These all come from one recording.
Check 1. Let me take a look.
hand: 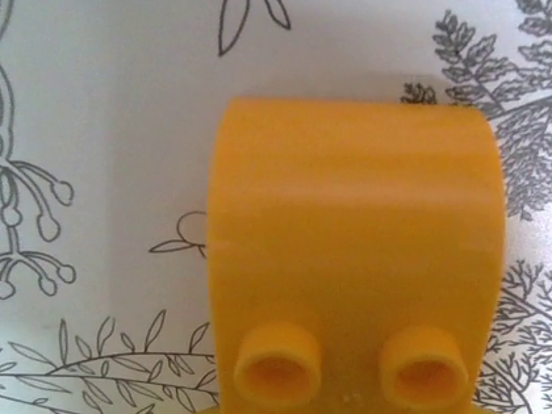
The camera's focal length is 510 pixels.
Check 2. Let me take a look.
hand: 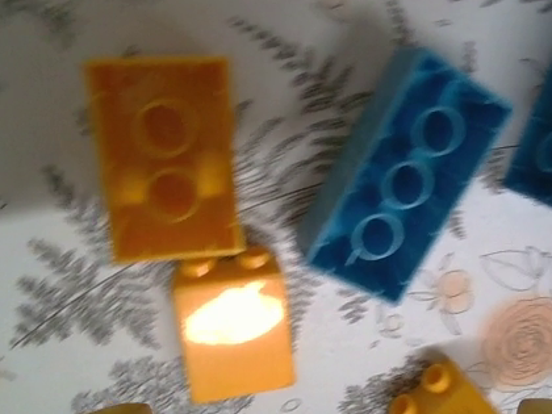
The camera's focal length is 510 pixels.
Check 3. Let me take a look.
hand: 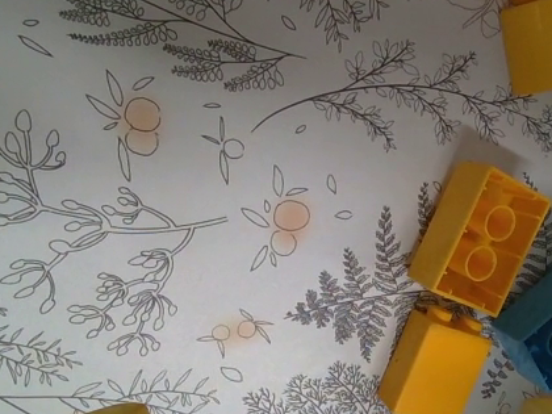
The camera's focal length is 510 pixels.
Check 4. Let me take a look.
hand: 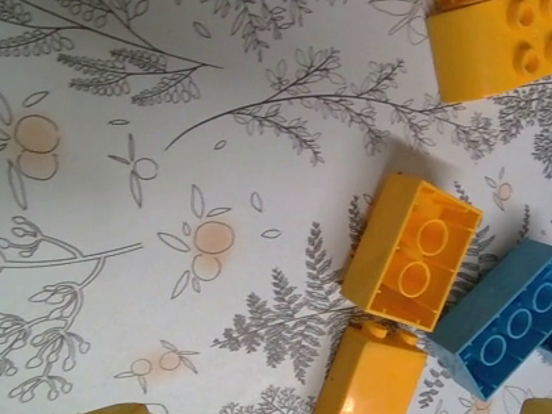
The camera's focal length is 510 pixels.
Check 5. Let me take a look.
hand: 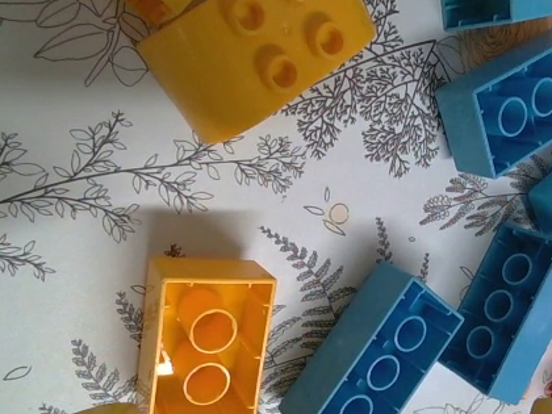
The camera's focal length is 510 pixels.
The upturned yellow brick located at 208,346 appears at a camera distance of 14.2 centimetres.
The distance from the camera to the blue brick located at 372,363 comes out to 16.4 centimetres.
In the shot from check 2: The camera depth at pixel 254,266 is 14.6 centimetres.
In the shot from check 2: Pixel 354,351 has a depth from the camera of 17.2 centimetres.
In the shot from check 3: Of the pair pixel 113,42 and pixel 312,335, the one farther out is pixel 312,335.
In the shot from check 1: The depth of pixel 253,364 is 6.0 centimetres.
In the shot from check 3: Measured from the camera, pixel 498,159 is 19.6 centimetres away.
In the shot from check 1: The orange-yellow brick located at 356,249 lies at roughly 5.5 centimetres from the camera.
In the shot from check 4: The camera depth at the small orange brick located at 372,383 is 18.3 centimetres.
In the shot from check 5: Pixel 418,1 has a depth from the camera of 16.9 centimetres.
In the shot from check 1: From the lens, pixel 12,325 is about 8.5 centimetres away.
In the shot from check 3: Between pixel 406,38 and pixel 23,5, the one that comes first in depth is pixel 23,5.
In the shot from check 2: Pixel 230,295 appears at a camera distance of 14.4 centimetres.
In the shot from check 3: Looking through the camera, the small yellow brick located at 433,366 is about 18.6 centimetres away.
